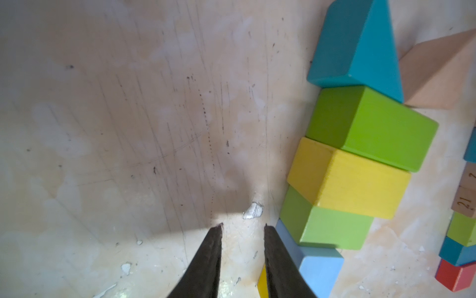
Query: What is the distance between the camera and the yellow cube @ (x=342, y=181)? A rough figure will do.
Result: approx. 0.08 meters
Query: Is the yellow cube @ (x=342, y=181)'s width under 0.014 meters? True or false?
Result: false
